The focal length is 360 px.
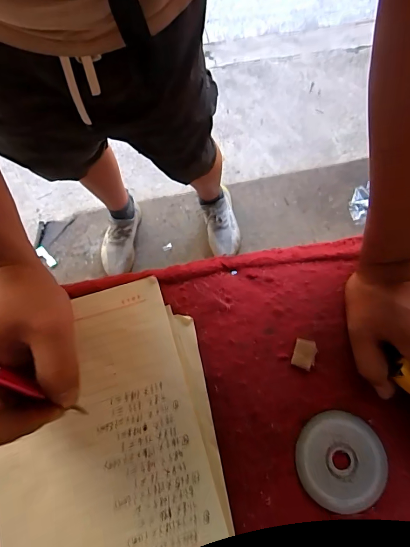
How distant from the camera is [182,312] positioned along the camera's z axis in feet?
1.148

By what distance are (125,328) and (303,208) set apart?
1.104 m

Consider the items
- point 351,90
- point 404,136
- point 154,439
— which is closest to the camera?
point 404,136

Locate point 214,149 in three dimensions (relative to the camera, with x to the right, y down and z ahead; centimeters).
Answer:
(2.2, -30.1, 87.3)

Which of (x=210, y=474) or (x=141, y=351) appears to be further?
(x=141, y=351)

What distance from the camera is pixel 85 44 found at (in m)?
0.480

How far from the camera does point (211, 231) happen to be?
3.990 ft

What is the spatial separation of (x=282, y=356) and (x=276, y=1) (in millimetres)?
2032

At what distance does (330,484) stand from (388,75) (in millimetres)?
329

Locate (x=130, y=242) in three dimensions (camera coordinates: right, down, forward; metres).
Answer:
(-0.251, -0.106, 1.203)

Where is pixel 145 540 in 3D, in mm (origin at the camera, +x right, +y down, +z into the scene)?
(-47, 213, 286)

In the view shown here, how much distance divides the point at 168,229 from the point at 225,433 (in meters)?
1.034

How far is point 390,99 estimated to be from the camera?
0.894ft

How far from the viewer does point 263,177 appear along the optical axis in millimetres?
1357

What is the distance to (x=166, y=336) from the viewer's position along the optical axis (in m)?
0.338

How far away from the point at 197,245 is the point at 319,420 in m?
0.979

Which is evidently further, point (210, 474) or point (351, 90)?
point (351, 90)

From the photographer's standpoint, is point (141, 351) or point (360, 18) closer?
point (141, 351)

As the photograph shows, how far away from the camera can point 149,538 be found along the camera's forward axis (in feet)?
0.941

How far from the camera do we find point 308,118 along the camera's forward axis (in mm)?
1448

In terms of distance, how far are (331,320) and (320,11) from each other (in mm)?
1948

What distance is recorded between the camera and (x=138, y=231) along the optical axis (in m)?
1.267

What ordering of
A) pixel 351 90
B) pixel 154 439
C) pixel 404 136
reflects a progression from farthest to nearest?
pixel 351 90 → pixel 154 439 → pixel 404 136
